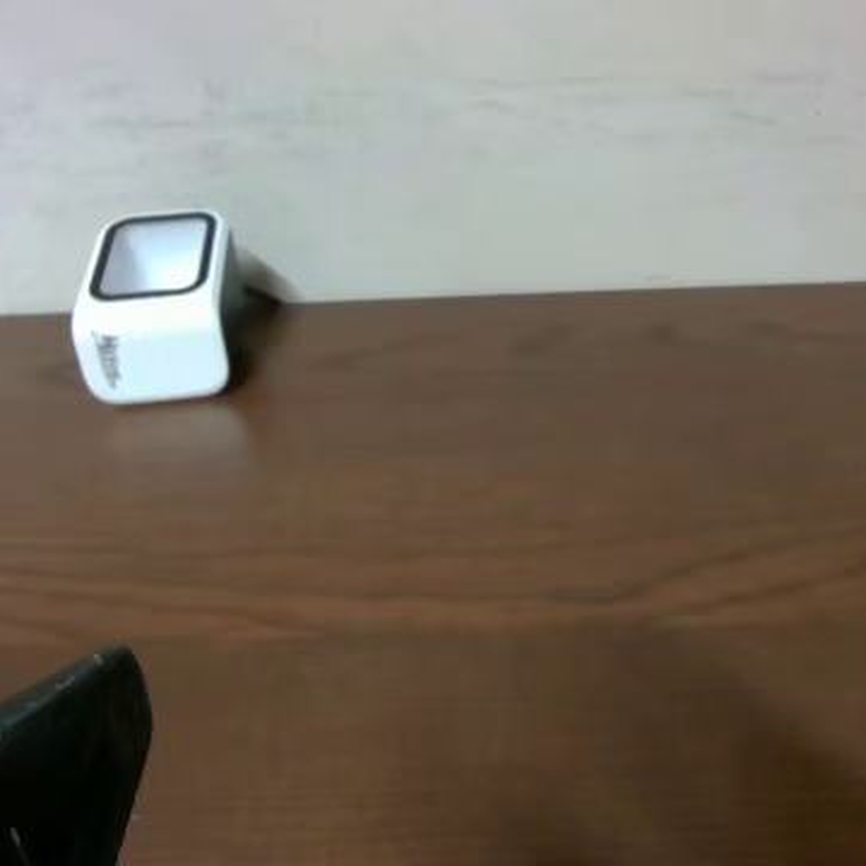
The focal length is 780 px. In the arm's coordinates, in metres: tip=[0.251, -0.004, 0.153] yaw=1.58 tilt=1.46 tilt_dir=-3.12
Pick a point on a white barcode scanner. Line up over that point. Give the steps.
White barcode scanner: at (159, 301)
Going straight down, the gripper lands: below the picture
Offset right in the picture: about -0.232 m
Offset up in the picture: about 0.375 m
Picture right, in the arm's axes = (cos(yaw), sin(yaw)) = (cos(1.58), sin(1.58)) = (-0.009, 1.000)
Picture up, in the arm's axes = (-sin(yaw), cos(yaw)) = (-1.000, -0.009)
Move = offset right * picture right + offset up * picture up = -0.232 * (-0.009, 1.000) + 0.375 * (-1.000, -0.009) = (-0.373, -0.235) m
Goal = tip + move = (0.251, -0.004) + (-0.373, -0.235) = (-0.122, -0.239) m
Distance to move = sqrt((-0.373)^2 + (-0.235)^2) = 0.441 m
Lined up before the move (within 0.02 m)? 0.441 >= 0.02, so no
